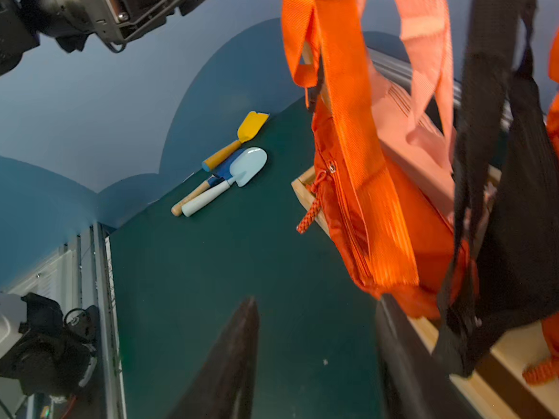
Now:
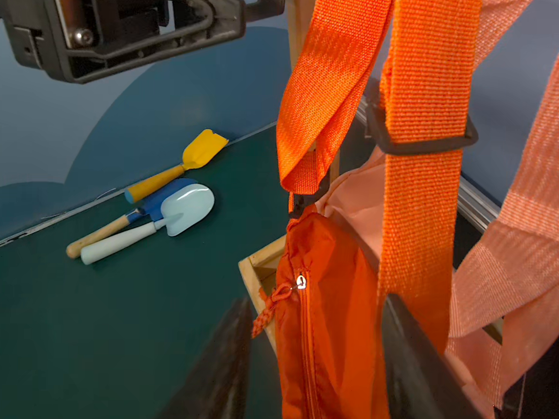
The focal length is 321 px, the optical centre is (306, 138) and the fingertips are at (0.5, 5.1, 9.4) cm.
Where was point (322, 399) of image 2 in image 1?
[354, 226]
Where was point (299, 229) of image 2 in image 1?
[321, 130]
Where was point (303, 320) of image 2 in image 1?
[337, 190]
